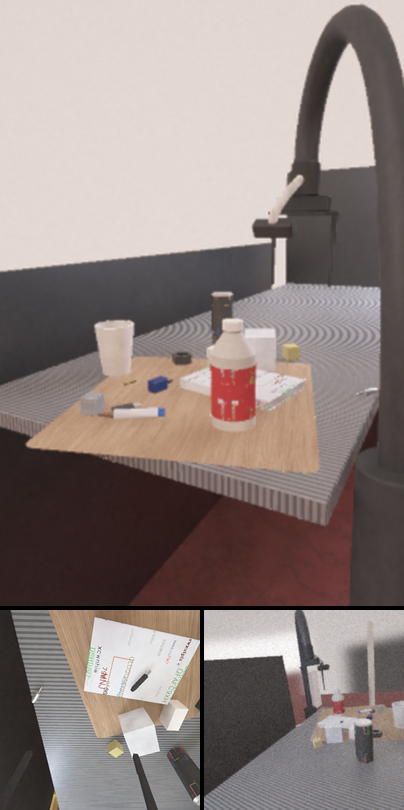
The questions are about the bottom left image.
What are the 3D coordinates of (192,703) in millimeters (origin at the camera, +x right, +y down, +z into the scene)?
(221, -17, 325)

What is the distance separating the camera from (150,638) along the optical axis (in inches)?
9.26

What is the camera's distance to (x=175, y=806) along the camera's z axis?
23.34 inches

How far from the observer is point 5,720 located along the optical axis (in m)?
0.632

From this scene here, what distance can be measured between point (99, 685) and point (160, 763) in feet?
1.111

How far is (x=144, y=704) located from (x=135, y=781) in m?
0.316

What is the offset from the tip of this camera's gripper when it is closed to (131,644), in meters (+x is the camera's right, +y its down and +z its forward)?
(0.073, -0.158, 0.112)

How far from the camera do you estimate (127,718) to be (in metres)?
0.309

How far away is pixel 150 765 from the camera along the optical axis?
0.442m

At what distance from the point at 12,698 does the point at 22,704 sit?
0.326 feet

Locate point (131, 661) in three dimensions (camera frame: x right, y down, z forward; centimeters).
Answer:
(6.0, -9.1, 25.4)

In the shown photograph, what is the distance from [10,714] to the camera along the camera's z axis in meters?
0.667

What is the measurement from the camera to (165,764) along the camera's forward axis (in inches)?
17.30

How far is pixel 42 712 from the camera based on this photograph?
322mm

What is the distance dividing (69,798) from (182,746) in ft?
1.508

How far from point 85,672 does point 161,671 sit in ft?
0.490

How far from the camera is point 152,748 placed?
300 millimetres

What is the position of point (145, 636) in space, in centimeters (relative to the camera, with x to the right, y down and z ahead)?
(7.8, -12.8, 23.3)

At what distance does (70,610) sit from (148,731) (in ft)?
0.867
